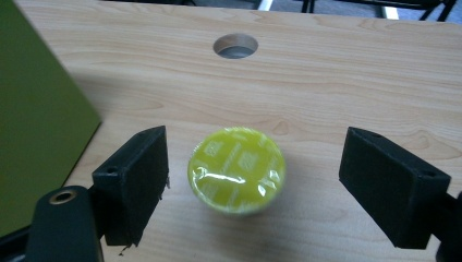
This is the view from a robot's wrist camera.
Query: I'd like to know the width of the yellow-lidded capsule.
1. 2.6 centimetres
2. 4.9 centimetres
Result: 2
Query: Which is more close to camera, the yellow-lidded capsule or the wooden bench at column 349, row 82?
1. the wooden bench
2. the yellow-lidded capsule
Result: 2
